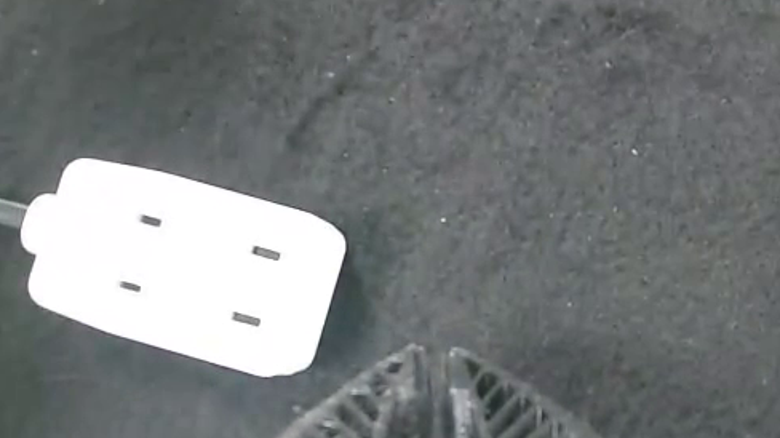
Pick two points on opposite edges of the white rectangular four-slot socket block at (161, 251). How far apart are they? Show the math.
Real span ≈ 3.0 cm
Endpoints: (136, 340), (182, 177)
Span in pixels = √((182 − 136)² + (340 − 177)²) = 169 px
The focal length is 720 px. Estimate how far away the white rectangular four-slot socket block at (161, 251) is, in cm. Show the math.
Depth = focal length × real span ÷ span in pixels = 720 × 3.0 ÷ 169 = 12.8 cm
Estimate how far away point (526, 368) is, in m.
0.149
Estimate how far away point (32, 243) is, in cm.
13.1
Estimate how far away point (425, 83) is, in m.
0.153
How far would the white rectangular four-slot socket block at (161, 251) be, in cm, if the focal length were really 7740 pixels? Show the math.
Depth = focal length × real span ÷ span in pixels = 7740 × 3.0 ÷ 169 = 137.4 cm
